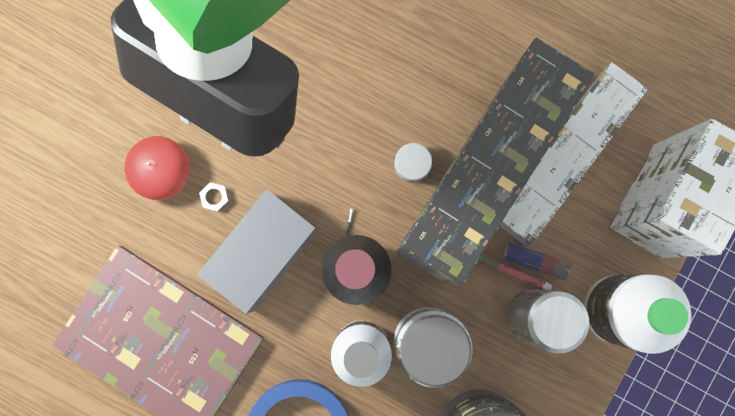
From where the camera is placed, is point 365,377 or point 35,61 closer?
point 365,377

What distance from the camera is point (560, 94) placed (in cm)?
76.7

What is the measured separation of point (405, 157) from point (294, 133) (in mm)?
119

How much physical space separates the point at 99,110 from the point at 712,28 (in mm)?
633

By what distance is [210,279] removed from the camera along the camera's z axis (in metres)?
0.863

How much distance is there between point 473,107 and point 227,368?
14.17 inches

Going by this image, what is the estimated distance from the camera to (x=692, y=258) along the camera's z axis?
1.840 metres

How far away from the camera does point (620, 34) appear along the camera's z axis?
0.942 metres

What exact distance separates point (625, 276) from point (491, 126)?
0.708 ft

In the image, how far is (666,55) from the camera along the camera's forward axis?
94.0 cm

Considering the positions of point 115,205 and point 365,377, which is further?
point 115,205

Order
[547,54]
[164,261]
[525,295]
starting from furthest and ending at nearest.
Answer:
1. [164,261]
2. [525,295]
3. [547,54]

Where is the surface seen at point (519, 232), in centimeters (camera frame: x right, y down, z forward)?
(14.7, 2.4, 88.9)

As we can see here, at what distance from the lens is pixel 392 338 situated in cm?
91.9

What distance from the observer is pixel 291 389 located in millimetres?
892

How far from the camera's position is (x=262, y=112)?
1.905 ft

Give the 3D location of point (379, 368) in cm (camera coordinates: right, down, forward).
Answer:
(1.0, 14.2, 80.8)
